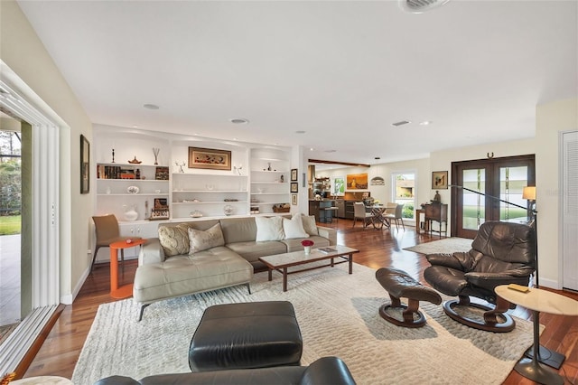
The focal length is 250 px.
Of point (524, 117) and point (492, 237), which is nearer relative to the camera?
point (492, 237)

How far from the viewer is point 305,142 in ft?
19.6

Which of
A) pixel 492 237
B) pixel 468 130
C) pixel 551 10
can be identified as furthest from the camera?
pixel 468 130

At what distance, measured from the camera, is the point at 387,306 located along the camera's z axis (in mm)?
2646

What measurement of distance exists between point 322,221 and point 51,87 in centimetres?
868

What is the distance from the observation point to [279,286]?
3.23 meters

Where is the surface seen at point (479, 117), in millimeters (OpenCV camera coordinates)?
(2929, -1162, 3809)

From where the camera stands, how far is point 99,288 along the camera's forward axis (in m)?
3.21

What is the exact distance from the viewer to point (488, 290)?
7.64ft

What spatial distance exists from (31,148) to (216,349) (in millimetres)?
2686

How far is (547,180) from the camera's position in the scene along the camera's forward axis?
10.8 ft

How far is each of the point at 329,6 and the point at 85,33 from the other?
1.80 metres

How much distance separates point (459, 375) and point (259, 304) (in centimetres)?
149

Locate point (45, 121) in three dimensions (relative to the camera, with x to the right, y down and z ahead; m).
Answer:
(-2.36, -0.69, 2.39)

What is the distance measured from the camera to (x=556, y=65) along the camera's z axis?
228cm

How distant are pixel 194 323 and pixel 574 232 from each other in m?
4.64

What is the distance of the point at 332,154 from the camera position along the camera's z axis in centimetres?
778

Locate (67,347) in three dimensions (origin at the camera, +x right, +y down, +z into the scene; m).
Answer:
(-1.80, 1.26, 2.01)

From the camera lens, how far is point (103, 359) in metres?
1.87

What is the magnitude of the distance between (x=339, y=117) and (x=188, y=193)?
3.75 metres

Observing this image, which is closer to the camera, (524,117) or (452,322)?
(452,322)

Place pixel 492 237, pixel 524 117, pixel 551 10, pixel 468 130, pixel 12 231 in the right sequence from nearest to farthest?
1. pixel 551 10
2. pixel 12 231
3. pixel 492 237
4. pixel 524 117
5. pixel 468 130
